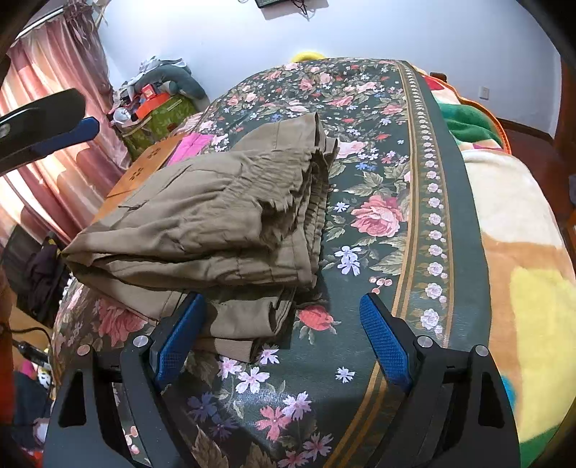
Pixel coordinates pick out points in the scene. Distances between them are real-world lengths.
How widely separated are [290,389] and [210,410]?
4.0 cm

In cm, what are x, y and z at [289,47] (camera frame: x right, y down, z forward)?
(5.4, -124.5, 105.4)

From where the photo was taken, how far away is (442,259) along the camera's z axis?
0.121m

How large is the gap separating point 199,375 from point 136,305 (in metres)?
0.057

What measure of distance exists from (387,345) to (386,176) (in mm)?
195

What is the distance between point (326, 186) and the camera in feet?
0.733

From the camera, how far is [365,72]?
0.436 m

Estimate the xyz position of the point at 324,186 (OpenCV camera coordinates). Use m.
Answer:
(0.044, -0.053, 0.221)

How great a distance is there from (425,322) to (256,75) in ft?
2.956

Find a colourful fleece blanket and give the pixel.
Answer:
[515,252]

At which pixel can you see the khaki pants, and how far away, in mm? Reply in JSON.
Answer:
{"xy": [216, 212], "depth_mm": 121}

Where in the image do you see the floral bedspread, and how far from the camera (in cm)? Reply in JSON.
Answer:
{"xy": [364, 230], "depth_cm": 17.5}

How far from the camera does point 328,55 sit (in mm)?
1048

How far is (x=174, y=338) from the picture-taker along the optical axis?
73mm

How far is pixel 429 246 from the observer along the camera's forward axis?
0.135 m

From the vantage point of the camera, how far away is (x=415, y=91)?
0.316 meters

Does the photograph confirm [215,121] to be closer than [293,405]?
No

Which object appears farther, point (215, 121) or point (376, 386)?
point (215, 121)

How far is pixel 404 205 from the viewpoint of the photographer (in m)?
0.174

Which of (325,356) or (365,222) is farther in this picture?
(365,222)
